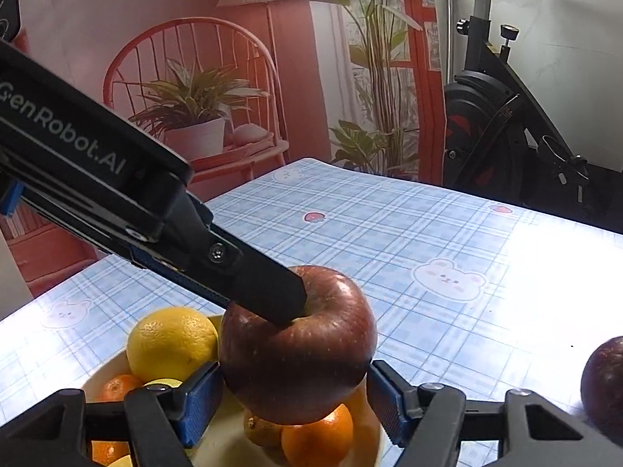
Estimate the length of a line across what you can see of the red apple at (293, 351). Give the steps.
Physical span: about 5.0 cm
Edges: (230, 388), (370, 307)
Span in pixels = sqrt((370 - 230)^2 + (388 - 307)^2) = 162 px
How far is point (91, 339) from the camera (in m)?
0.314
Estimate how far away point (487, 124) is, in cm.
101.3
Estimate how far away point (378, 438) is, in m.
0.173
